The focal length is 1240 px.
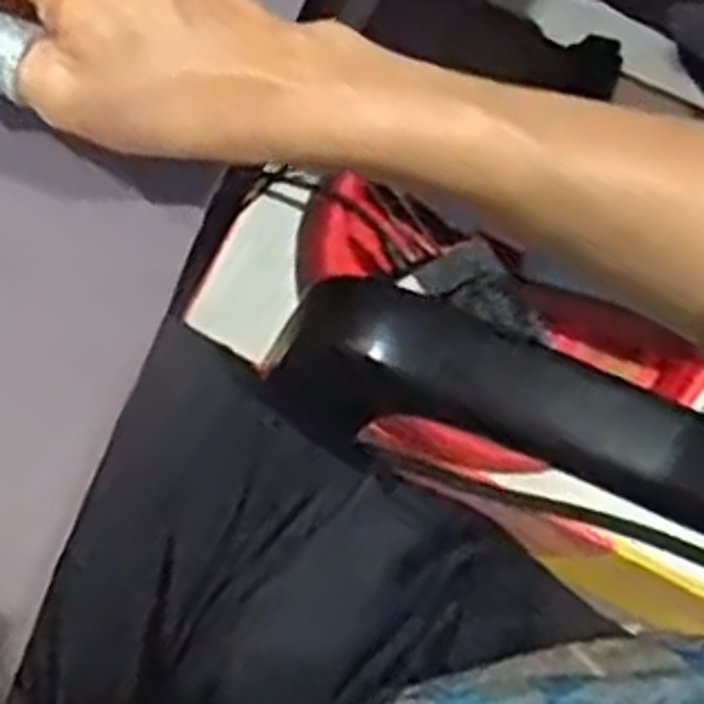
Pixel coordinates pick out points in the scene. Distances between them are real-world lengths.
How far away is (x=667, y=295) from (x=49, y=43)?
0.633 feet

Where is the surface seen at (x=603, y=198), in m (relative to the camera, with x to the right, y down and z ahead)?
(0.070, -0.044, 0.363)

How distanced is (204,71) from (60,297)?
0.311 ft

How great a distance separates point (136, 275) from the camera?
39.0 centimetres

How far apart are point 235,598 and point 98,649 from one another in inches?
2.09

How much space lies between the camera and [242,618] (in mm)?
463

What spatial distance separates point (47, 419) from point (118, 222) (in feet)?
0.22

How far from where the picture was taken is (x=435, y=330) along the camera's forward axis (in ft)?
1.42

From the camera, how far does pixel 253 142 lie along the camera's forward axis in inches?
13.61

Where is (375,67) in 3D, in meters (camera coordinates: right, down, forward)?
(0.007, -0.081, 0.352)

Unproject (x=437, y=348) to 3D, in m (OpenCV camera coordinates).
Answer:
(0.028, -0.002, 0.433)

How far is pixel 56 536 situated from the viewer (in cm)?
36.8

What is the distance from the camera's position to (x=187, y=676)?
0.45 meters

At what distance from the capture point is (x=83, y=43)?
1.075 ft

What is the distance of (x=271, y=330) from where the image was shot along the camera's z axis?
772mm

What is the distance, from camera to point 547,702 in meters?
0.36

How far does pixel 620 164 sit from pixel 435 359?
0.324 ft
